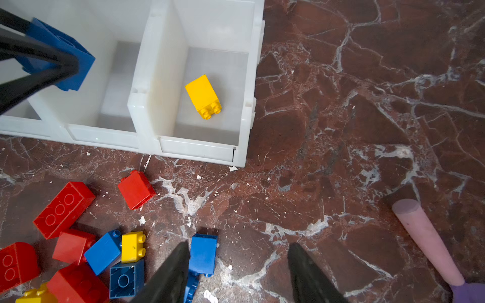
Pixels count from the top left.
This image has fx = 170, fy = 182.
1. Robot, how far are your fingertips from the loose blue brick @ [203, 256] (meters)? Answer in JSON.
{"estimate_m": 0.142}
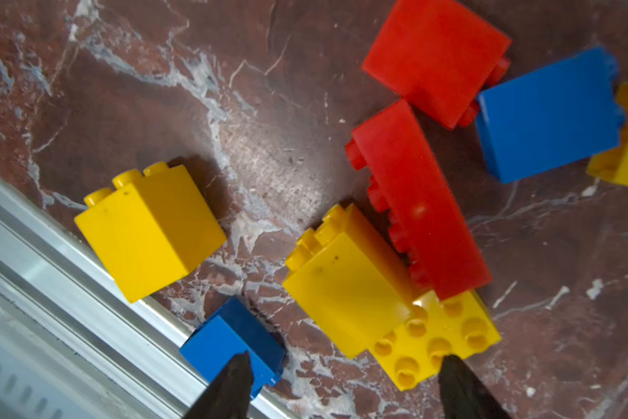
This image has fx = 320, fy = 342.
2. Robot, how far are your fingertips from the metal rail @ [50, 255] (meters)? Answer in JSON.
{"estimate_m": 0.173}
